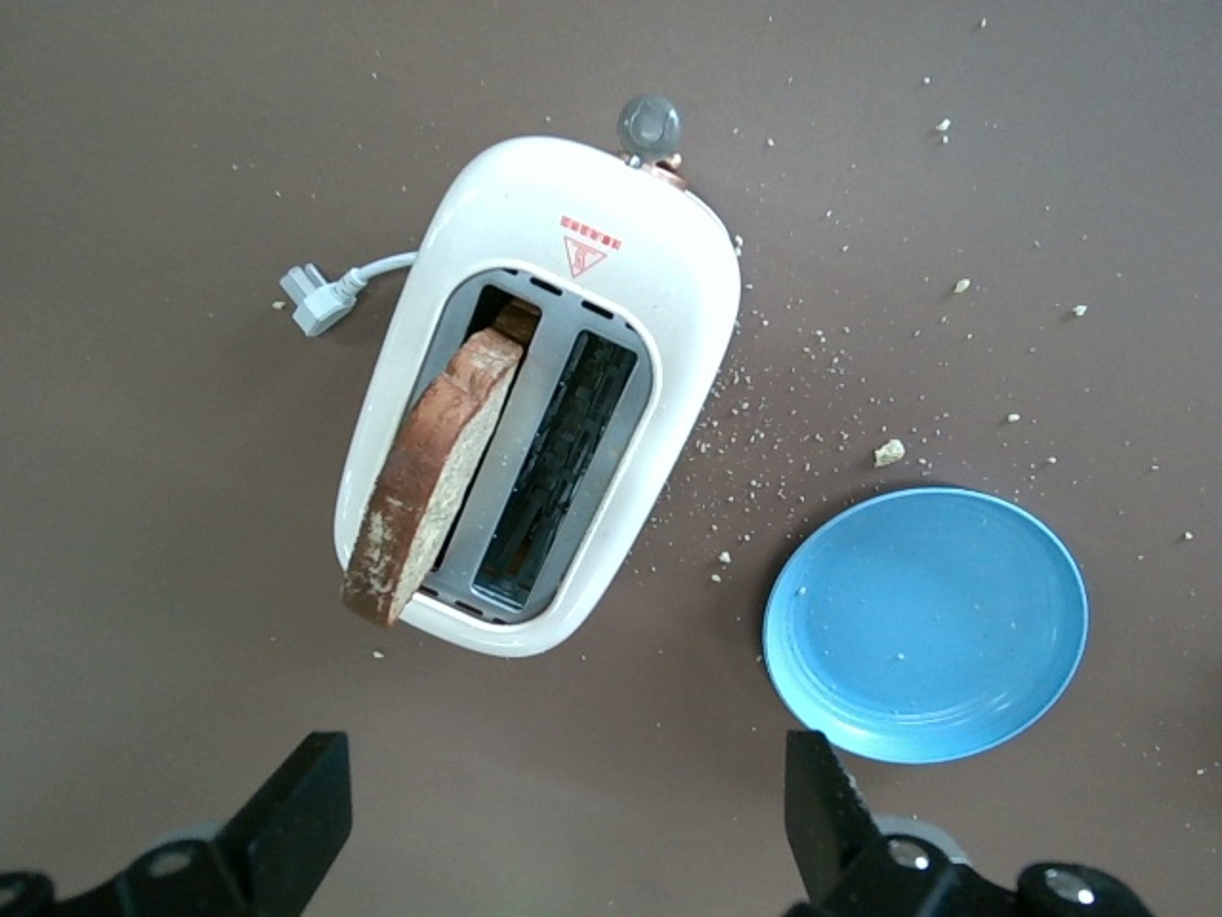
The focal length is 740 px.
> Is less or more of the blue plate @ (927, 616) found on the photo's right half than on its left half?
More.
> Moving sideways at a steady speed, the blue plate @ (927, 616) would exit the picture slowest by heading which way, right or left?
Left.
